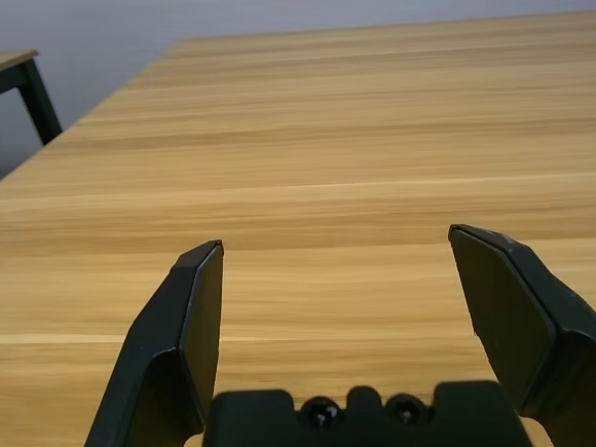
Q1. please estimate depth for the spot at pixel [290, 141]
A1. 423 mm

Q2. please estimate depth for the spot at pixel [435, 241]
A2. 270 mm

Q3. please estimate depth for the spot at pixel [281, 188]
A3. 346 mm

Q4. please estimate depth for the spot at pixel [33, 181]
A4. 389 mm

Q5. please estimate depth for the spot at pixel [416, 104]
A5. 484 mm

